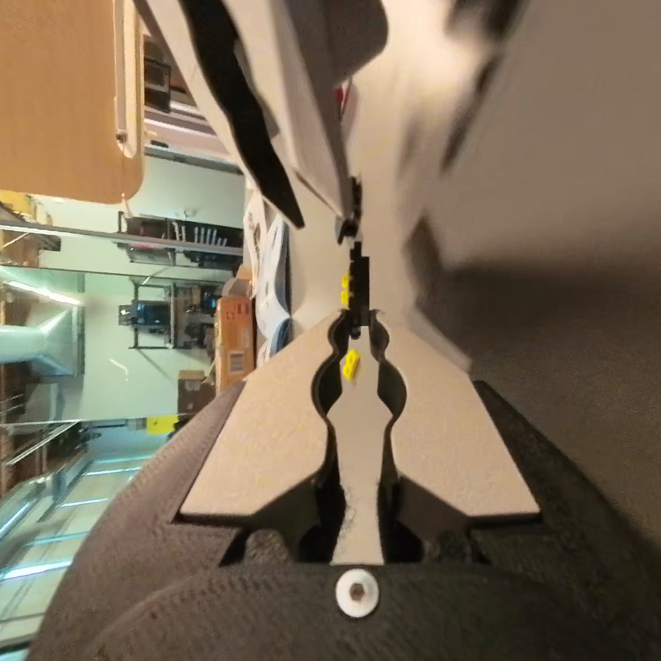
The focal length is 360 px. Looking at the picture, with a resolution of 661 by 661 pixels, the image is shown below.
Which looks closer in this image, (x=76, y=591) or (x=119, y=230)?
(x=76, y=591)

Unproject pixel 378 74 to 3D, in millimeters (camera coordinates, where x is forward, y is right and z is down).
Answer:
(194, 28, -133)

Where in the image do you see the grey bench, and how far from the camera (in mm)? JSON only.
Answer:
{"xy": [627, 384], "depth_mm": 71}

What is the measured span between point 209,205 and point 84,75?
4.508 meters

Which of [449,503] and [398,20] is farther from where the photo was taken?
[398,20]

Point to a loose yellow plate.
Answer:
[352, 366]

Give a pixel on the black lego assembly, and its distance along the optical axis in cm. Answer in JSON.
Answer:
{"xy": [360, 288], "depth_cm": 14.1}

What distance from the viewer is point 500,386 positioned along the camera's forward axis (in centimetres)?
10.4

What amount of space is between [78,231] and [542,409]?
4.441 meters

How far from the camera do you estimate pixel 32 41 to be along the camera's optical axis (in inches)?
18.75

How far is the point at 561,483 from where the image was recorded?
6.4 cm

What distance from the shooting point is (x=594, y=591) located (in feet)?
0.158

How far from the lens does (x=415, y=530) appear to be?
0.239 ft

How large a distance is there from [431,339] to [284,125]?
91mm

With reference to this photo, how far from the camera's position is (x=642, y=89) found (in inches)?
2.89

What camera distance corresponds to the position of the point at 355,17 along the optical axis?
13.0 cm

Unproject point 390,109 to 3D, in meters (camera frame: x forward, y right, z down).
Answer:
(0.180, 0.032, -0.107)

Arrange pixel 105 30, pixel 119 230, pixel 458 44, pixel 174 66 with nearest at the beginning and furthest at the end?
pixel 458 44
pixel 174 66
pixel 105 30
pixel 119 230

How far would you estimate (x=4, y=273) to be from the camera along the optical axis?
375.5 centimetres
